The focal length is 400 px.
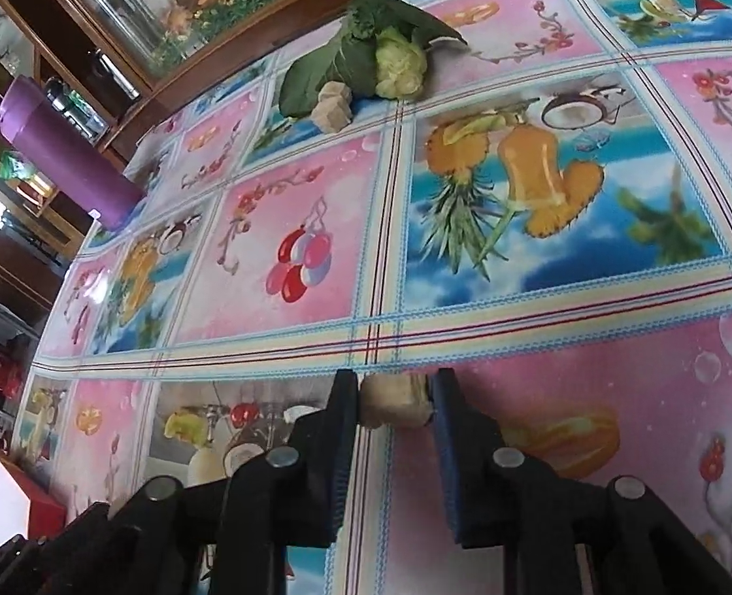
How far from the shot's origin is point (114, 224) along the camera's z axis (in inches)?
15.56

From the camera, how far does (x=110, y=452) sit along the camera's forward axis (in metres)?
0.204

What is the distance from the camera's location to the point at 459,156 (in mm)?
181

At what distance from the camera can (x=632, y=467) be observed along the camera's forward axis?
0.087 m

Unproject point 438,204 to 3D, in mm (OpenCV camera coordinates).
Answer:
(31, -41, 171)

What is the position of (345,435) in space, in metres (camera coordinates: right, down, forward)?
(-0.005, 0.034, 0.095)

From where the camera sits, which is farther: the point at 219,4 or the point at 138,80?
the point at 138,80

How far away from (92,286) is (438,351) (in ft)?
1.259

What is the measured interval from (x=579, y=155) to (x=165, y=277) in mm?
268

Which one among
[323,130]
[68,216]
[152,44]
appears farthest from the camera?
[68,216]

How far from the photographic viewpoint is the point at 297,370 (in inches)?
6.37

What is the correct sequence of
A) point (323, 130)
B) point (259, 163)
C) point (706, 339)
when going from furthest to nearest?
point (259, 163) → point (323, 130) → point (706, 339)

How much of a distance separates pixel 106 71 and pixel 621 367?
1.720 m

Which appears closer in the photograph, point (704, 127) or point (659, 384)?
point (659, 384)

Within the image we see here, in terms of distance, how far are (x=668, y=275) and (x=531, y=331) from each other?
5.2cm

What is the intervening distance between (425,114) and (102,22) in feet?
4.676

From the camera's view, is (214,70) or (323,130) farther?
(214,70)

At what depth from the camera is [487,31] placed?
0.757ft

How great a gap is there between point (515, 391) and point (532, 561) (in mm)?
70

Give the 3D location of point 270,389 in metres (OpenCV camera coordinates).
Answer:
(-0.040, 0.039, 0.164)

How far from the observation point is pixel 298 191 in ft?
0.757

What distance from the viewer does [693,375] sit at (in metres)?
0.088

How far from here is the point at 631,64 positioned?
15.7 centimetres
